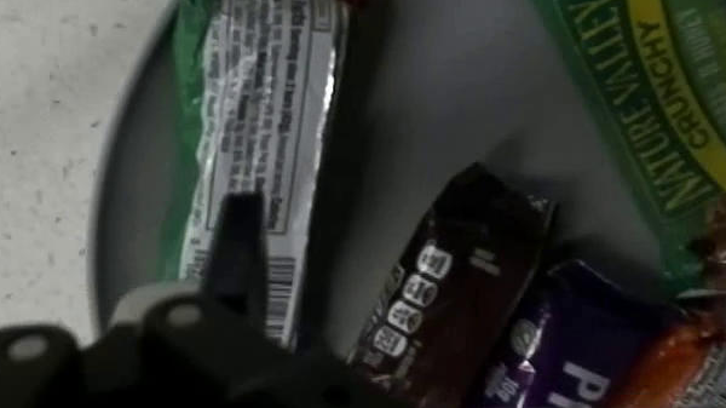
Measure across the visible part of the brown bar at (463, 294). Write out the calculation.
True span ≈ 3.2 cm
Opposite edges: (398, 261), (510, 319)
Span in the image = √((510 − 398)² + (319 − 261)²) = 126 px
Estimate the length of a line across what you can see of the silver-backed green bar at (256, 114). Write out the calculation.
True span ≈ 3.6 cm
Opposite edges: (179, 101), (327, 127)
Span in the image = √((327 − 179)² + (127 − 101)²) = 150 px
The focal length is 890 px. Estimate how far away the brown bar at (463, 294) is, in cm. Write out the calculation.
Distance = focal length × true span ÷ span in the image = 890 × 3.2 ÷ 126 = 22.6 cm
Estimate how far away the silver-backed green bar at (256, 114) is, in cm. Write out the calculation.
Distance = focal length × true span ÷ span in the image = 890 × 3.6 ÷ 150 = 21.4 cm
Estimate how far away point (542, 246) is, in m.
0.231
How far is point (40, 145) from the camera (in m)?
0.232
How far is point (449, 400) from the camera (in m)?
0.224
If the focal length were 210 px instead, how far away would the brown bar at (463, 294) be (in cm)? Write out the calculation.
Distance = focal length × true span ÷ span in the image = 210 × 3.2 ÷ 126 = 5.3 cm
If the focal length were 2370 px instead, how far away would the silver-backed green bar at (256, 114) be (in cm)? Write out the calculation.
Distance = focal length × true span ÷ span in the image = 2370 × 3.6 ÷ 150 = 56.9 cm
